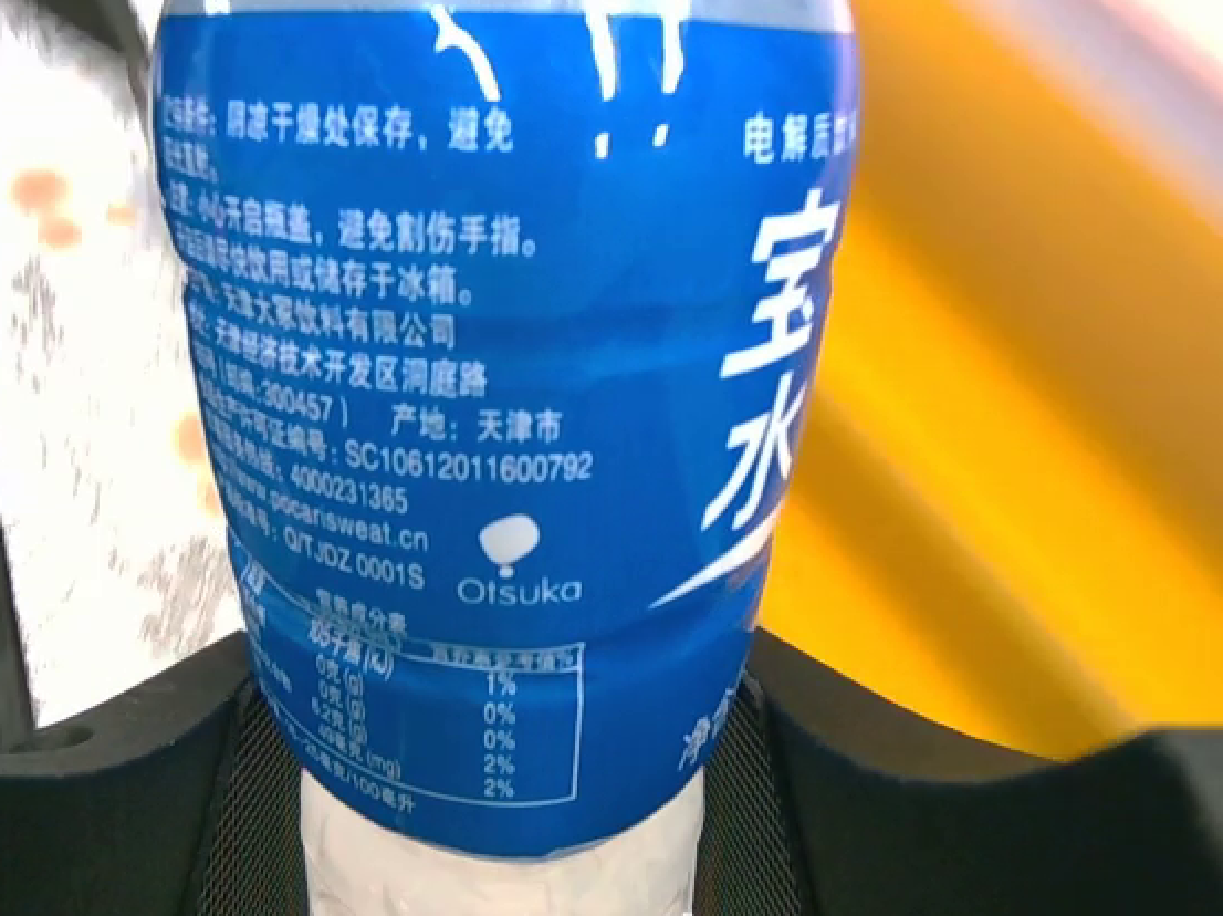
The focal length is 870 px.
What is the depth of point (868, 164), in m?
0.299
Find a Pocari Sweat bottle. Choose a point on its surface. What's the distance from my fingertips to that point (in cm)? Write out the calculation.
Where the fingertips would meet: pixel (507, 577), depth ≈ 14.9 cm
Pocari Sweat bottle: pixel (507, 180), depth ≈ 5.4 cm
Ahead = object depth − fingertip depth = 5.4 − 14.9 = -9.5 cm
Right of the fingertips ≈ 0.1 cm
Down from the fingertips ≈ -3.7 cm
Straight-line distance = √(ahead² + right² + down²) = √((-9.5)² + 0.1² + (-3.7)²) = 10.2 cm
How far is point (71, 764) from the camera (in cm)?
6.4
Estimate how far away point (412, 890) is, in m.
0.092
